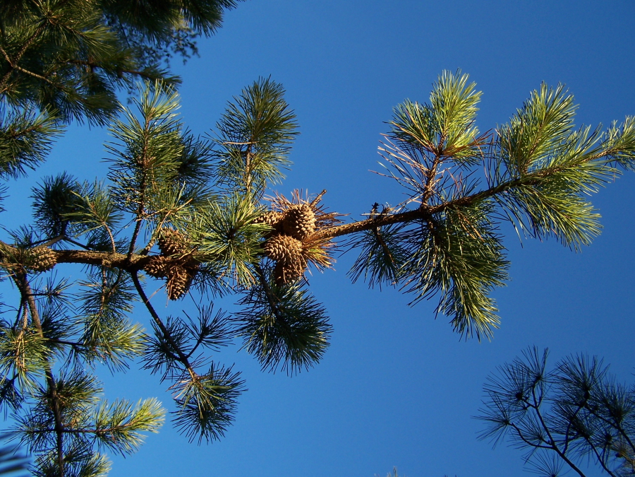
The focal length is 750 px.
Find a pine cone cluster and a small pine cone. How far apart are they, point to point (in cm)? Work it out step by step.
Pine cone cluster: pixel (289, 240), depth ≈ 96.4 cm
Small pine cone: pixel (283, 249), depth ≈ 95.5 cm
Offset in the image plane ≈ 1.3 cm
Depth offset = 96.4 - 95.5 = 0.9 cm
Total distance = sqrt(offset in the image plane^2 + depth offset^2) = sqrt(1.3^2 + 0.9^2) = 1.6 cm
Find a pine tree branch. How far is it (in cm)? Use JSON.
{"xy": [163, 326], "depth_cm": 105.2}
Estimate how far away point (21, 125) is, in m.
1.18
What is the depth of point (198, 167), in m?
1.20
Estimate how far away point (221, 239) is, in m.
0.90
